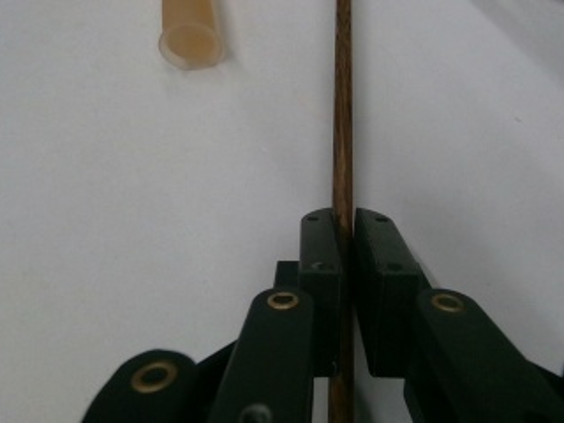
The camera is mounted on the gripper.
### I need the actual distance from the spot at column 374, row 110 to the stick at column 341, row 106, not the on-screen one. Report lengths in centimeters.
1.2 cm.

### Q: distance between the spot at column 341, row 184 and the spot at column 25, row 134?
a) 6.3 cm
b) 19.6 cm
c) 11.1 cm
c

### Please report the distance between the lens and the spot at column 381, row 365.
a) 45.3 cm
b) 7.3 cm
c) 13.4 cm
d) 24.6 cm
b

### Checking: how far is the stick at column 341, row 106 from my camera right now?
a) 23.1 cm
b) 12.8 cm
b

### What depth does the camera see the spot at column 166, row 34 at?
a) 13.2 cm
b) 27.3 cm
a

### Camera-to-spot at column 242, row 126 range?
a) 24.0 cm
b) 13.2 cm
b

### Farther one, the spot at column 25, row 134 or the spot at column 341, row 184?
a) the spot at column 25, row 134
b) the spot at column 341, row 184
a

